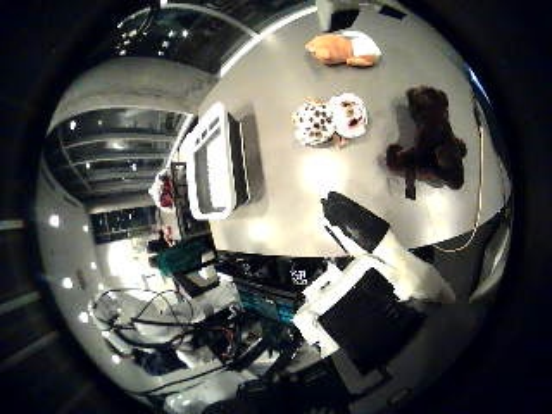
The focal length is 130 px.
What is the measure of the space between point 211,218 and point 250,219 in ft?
0.46

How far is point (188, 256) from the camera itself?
1766 millimetres

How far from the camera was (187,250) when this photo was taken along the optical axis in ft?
5.83

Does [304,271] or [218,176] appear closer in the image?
[304,271]

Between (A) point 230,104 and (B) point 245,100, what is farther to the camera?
(A) point 230,104

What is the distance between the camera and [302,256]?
35.5cm

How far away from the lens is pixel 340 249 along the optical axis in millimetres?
289

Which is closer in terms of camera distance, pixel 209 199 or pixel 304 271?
pixel 304 271

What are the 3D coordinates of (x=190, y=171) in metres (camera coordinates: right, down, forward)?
(-0.372, -0.145, 0.512)

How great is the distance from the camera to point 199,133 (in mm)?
450

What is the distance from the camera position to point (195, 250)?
1893 millimetres

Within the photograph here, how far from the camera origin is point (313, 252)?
0.34m

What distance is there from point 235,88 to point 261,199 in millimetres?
531

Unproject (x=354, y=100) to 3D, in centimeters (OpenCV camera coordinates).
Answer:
(15.6, -20.0, 18.2)

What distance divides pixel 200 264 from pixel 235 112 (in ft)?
4.97

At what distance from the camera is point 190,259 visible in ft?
5.82

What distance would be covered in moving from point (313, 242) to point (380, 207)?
7.32 inches
